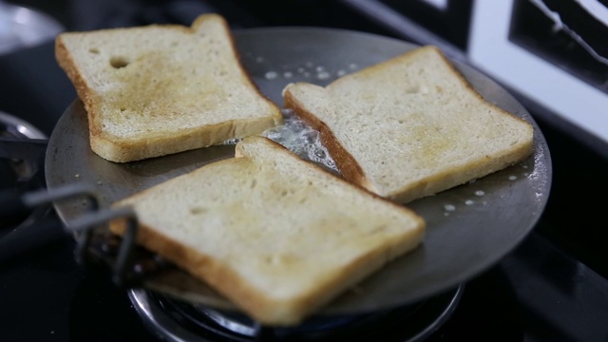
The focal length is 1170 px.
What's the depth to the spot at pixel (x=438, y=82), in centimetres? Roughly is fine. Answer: around 72 cm
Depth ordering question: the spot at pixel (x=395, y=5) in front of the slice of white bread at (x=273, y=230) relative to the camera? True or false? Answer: false
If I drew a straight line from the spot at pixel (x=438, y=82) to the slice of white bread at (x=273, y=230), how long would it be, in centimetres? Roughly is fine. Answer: around 19 cm
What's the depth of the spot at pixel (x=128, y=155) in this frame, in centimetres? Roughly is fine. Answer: around 65 cm
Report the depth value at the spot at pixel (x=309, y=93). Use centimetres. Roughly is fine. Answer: around 70 cm
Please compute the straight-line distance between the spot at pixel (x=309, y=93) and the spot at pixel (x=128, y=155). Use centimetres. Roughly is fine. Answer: around 12 cm
